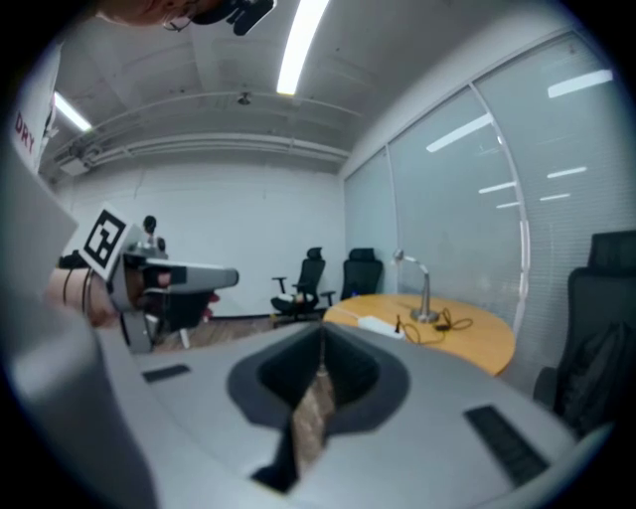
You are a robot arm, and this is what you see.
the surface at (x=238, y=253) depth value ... 2161 millimetres
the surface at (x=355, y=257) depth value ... 1891 millimetres
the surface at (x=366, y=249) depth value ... 1810 millimetres
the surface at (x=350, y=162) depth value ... 2288 millimetres
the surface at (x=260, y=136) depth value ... 1728 millimetres
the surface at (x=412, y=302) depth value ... 940 millimetres
